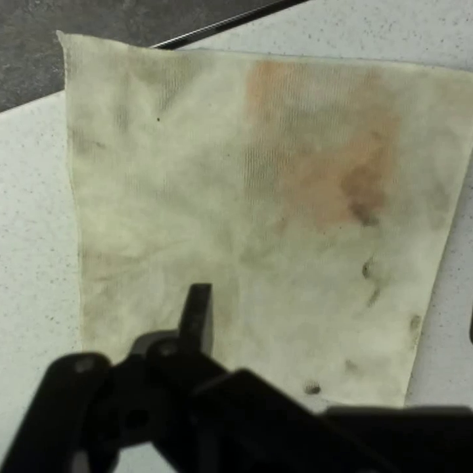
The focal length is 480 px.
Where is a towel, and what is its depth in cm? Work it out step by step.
Location: (269, 166)
Endpoints: (76, 207), (445, 239)
Size in pixels = √((445 − 76)² + (239 − 207)²) = 370 px
Real size ≈ 28.4 cm
Distance = focal length × real size / size in pixels = 480 × 28.4 / 370 = 36.8 cm
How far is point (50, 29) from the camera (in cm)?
109.6
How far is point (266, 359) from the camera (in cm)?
42.6
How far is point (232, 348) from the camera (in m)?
0.421
